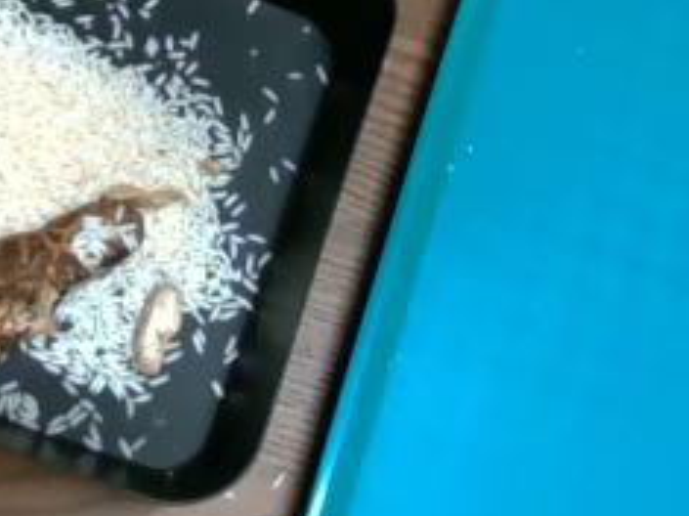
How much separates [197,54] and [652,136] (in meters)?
0.17

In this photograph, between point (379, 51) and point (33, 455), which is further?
point (379, 51)

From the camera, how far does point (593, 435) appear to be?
333 mm

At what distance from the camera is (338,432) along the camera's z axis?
0.30 metres

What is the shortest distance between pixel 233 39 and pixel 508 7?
10.6 centimetres

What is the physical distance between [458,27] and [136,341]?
0.16 m

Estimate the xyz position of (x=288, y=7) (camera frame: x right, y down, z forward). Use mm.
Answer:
(-20, -88, 335)

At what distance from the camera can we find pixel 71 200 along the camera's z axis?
29.9 centimetres

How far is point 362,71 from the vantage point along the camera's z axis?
12.61 inches

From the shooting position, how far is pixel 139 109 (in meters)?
0.31

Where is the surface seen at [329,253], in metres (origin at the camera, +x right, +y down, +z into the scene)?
(-0.006, -0.001, 0.323)

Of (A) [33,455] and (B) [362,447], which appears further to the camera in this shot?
(B) [362,447]

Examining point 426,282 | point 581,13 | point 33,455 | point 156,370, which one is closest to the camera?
point 33,455

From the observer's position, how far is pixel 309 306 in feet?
1.04

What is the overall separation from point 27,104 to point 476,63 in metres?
0.16

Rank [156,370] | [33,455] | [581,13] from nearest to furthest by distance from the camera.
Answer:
[33,455] → [156,370] → [581,13]

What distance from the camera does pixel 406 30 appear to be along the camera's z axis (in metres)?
0.35

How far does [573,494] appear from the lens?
1.072 feet

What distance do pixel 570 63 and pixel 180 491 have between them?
211 mm

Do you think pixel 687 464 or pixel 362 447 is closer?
pixel 362 447

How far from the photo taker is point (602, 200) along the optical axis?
356mm

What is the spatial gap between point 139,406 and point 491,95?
6.61 inches

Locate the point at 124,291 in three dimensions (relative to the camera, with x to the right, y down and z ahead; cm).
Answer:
(-7.0, 1.1, 29.8)
